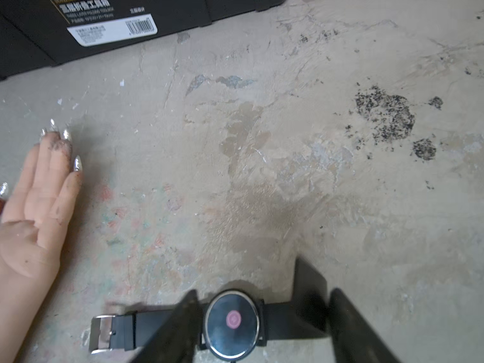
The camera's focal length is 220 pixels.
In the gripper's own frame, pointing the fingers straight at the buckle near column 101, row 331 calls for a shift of 12.2 cm left and 8.0 cm down.
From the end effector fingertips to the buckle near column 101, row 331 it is 14.9 cm.
